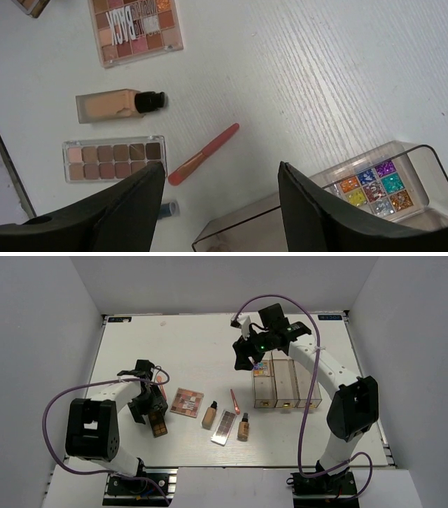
| depth to the multicolour palette located at [370, 189] (cm) | 29.8 |
